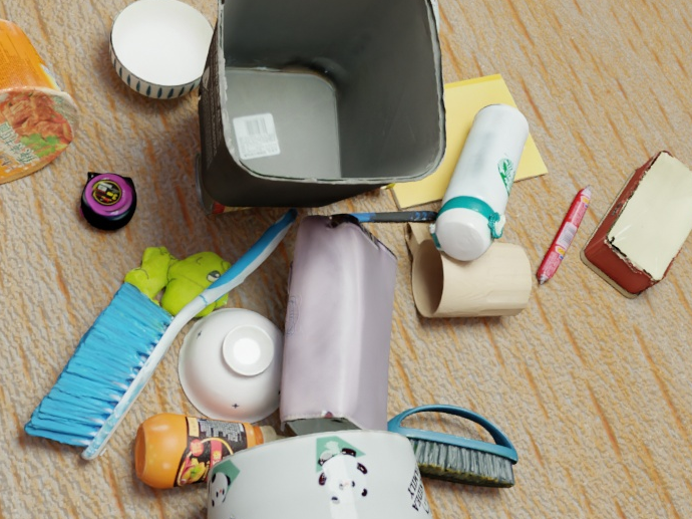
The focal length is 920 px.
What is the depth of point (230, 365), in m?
0.866
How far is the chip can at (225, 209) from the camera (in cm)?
100.0
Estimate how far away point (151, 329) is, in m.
0.852
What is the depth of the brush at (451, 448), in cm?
91.7
